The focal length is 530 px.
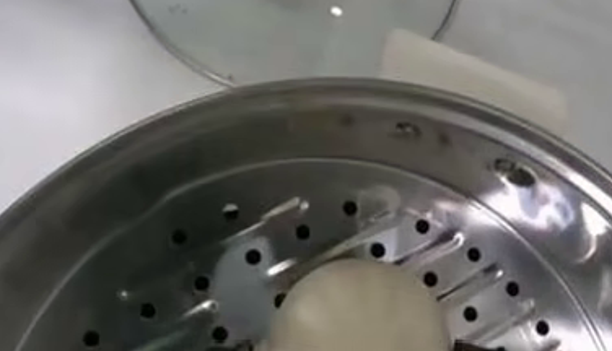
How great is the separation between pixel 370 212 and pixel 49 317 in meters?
0.14

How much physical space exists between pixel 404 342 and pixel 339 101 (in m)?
0.10

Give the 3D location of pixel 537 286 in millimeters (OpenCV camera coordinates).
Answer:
(103, 49, 227)

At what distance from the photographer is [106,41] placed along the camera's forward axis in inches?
16.08

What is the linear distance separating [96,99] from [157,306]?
8.72 inches

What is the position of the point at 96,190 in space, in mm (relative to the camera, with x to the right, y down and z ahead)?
(-66, 5, 173)

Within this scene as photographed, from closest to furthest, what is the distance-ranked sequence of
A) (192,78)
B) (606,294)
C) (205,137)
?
(205,137)
(606,294)
(192,78)

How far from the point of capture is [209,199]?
9.26 inches

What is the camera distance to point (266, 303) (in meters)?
0.23

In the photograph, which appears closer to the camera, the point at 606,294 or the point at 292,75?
the point at 606,294

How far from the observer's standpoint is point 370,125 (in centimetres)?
20.5

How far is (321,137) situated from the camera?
0.22 meters

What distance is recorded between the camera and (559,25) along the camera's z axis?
0.46 m

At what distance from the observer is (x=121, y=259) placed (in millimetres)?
222

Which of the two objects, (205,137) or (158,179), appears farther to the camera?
(158,179)

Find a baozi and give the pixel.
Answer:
[352, 332]

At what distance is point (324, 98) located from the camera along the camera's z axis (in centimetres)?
18.5

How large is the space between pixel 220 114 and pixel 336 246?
0.09 meters
